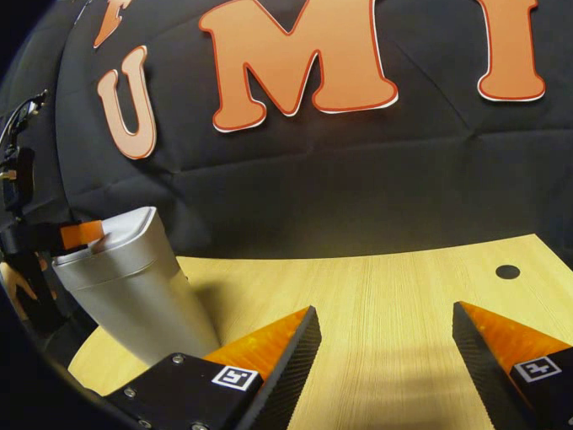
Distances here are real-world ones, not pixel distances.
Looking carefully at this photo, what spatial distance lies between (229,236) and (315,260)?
0.722ft

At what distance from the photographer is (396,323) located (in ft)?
1.33

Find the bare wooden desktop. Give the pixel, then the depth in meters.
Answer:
(383, 284), 0.507 meters

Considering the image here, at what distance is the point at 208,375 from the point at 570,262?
89.5 cm

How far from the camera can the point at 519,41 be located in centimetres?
27.1

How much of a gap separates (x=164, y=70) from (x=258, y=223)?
450mm

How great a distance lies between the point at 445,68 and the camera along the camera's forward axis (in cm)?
35.5

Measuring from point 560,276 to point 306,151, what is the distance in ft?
1.91

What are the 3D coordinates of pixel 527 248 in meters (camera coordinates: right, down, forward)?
(0.520, 0.090, 0.437)

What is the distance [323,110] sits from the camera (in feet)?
1.50

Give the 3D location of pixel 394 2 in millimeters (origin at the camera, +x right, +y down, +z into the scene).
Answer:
(144, -411, 313)

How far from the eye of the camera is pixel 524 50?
0.907 feet

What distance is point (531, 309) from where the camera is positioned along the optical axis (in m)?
0.30

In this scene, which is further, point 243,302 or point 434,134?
point 243,302

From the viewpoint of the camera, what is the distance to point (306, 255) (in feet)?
2.14

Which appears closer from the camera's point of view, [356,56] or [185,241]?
[356,56]

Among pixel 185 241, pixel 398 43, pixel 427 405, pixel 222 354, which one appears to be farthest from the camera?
pixel 185 241

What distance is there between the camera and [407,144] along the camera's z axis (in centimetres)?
44.9
